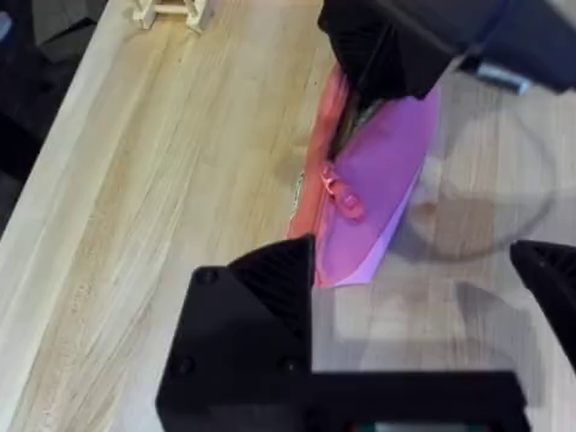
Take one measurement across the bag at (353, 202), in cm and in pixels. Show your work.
Actual span: about 13.6 cm
Edges: (332, 286), (379, 108)
Span in pixels = sqrt((379 - 332)^2 + (286 - 108)^2) = 184 px
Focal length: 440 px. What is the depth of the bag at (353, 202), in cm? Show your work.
Distance = focal length * actual span / span in pixels = 440 * 13.6 / 184 = 32.5 cm
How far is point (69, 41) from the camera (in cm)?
168.0
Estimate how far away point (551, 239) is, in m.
0.344
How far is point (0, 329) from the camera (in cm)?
39.3
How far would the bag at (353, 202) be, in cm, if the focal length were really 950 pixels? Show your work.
Distance = focal length * actual span / span in pixels = 950 * 13.6 / 184 = 70.2 cm
